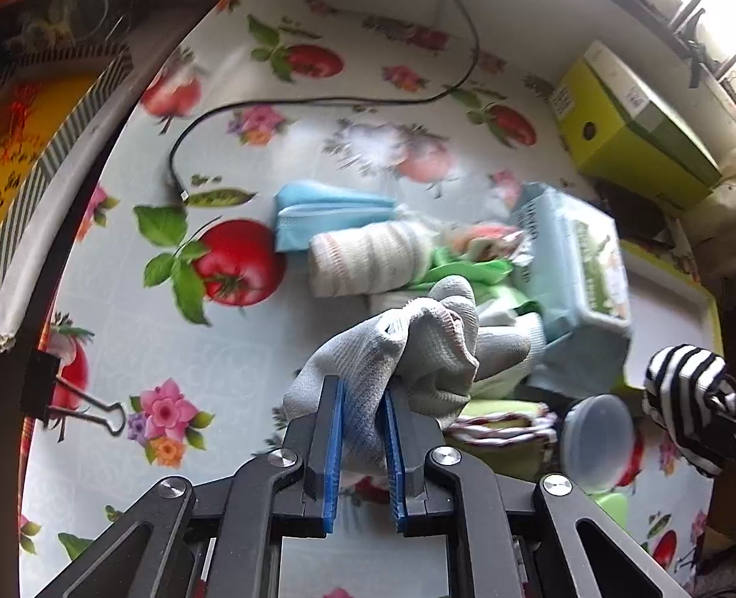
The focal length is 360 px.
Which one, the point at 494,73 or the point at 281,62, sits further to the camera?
the point at 494,73

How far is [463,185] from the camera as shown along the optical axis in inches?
12.44

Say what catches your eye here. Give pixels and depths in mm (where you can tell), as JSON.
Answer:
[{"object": "flowered tablecloth", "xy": [138, 348], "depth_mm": 205}, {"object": "grey sock", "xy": [401, 348]}]

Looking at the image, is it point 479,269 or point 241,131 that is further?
point 241,131

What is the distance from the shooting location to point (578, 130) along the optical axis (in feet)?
1.232

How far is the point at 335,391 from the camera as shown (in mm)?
109

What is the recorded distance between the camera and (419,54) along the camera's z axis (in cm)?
38.8

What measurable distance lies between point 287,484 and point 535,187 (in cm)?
29.4

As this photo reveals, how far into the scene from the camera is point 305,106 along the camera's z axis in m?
0.305

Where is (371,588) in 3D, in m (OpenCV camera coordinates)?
(0.004, 0.195, 0.187)

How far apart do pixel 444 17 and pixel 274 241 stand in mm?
406

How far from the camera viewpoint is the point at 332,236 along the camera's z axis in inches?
8.63

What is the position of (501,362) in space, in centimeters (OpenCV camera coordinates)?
(6.8, 3.2, 17.4)

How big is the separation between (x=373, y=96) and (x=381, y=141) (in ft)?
0.226

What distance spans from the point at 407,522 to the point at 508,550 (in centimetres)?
2.3

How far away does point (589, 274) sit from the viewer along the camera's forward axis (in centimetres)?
23.2

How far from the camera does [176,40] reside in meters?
0.323

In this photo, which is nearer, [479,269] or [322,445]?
[322,445]
